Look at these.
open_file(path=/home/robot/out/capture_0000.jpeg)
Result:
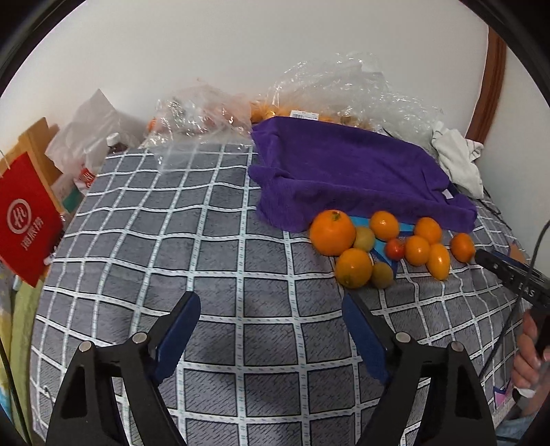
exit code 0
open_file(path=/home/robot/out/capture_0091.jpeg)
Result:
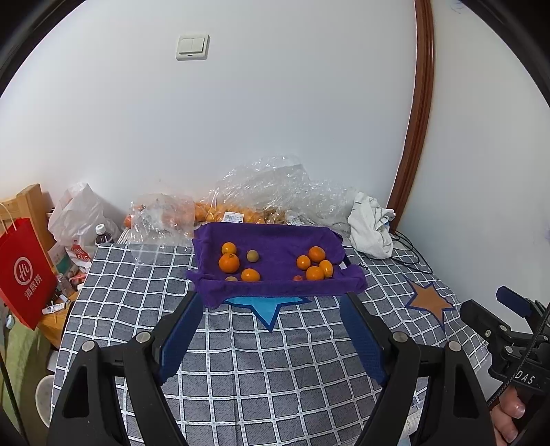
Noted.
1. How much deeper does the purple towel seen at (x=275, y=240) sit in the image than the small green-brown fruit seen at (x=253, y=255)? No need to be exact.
9 cm
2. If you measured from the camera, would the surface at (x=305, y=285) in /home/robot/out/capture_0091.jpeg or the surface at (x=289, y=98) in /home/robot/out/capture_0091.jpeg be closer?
the surface at (x=305, y=285) in /home/robot/out/capture_0091.jpeg
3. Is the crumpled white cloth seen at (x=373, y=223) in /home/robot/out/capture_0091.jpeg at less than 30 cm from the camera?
no
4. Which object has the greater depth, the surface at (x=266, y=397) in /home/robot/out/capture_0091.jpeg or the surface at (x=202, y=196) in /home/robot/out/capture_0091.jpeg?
the surface at (x=202, y=196) in /home/robot/out/capture_0091.jpeg
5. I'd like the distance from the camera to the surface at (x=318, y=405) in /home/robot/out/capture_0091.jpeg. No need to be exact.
23 cm
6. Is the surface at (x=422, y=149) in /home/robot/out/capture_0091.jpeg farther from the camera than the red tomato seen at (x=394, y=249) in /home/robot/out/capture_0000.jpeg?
yes
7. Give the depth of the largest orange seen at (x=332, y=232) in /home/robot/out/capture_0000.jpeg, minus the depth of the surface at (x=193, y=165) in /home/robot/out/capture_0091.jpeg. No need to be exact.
-41 cm
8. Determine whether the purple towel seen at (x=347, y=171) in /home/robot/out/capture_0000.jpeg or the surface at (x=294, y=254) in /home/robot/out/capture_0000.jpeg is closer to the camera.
the surface at (x=294, y=254) in /home/robot/out/capture_0000.jpeg
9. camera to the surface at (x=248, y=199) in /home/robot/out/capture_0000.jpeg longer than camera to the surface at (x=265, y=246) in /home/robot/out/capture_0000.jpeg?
yes
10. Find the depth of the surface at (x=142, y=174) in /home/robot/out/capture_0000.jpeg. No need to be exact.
25 cm
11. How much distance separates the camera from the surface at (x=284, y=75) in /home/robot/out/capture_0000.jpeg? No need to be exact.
35 cm
